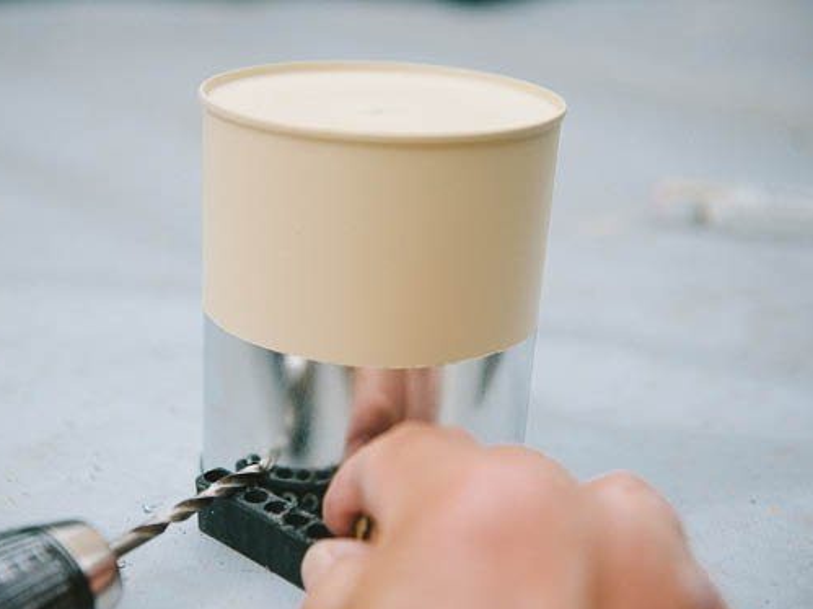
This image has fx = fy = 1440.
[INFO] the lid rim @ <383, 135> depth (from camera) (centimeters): 35
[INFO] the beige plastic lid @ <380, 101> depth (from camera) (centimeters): 40
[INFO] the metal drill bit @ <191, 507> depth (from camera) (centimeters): 40
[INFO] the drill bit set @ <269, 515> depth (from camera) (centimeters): 40
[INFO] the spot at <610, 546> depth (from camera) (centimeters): 31
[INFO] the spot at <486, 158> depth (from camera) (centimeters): 36
